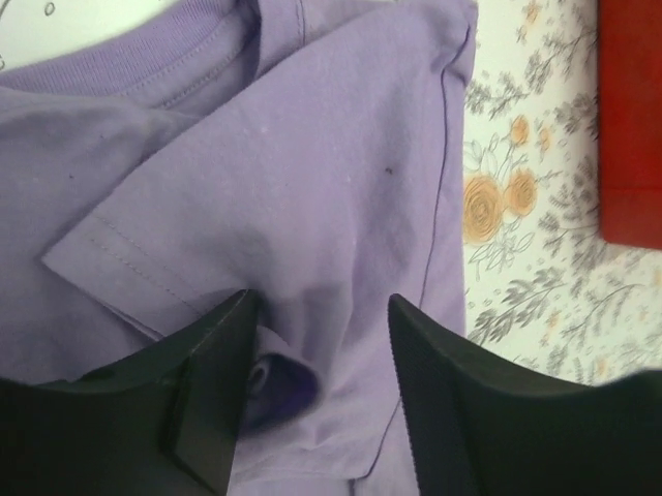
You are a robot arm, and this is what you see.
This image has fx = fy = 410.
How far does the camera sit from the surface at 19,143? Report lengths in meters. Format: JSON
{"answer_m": 0.117}
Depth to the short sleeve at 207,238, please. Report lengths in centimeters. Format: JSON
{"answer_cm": 13.6}
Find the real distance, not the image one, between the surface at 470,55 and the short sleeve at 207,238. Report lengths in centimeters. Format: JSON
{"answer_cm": 14.6}
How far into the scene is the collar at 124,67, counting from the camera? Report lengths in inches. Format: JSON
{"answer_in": 5.2}
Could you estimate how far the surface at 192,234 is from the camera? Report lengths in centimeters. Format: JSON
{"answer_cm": 13.4}
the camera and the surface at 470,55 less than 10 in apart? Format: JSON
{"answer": true}
